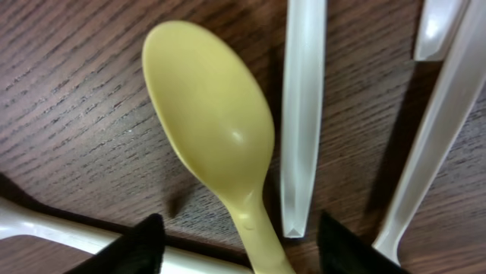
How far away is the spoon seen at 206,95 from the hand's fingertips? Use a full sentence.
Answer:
The separation between the fingertips and the spoon seen at 206,95 measures 54 millimetres.
